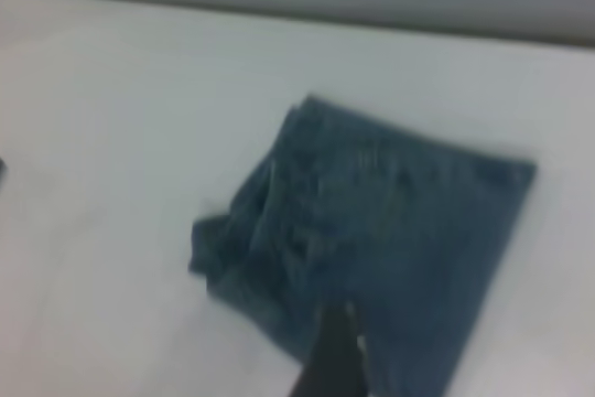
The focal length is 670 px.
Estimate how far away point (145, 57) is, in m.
0.83
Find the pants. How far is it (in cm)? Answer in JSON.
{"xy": [374, 238], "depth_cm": 60.6}
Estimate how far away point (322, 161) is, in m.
0.65
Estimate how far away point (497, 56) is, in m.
0.63
